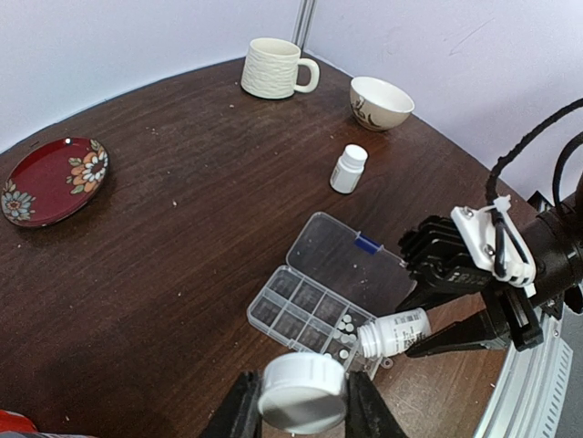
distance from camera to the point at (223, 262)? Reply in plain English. The point at (223, 262) has a depth from the camera of 11.9 in.
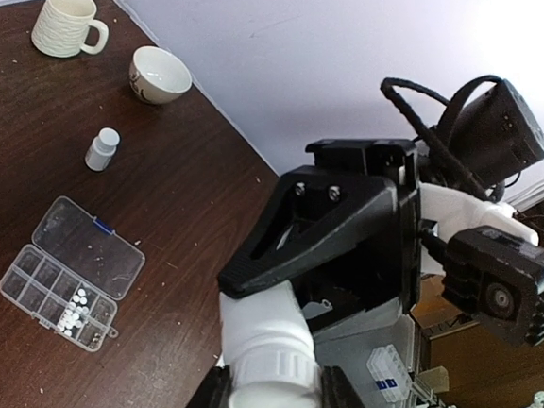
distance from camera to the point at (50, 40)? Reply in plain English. The point at (50, 40) has a depth from the camera of 15.0 in.
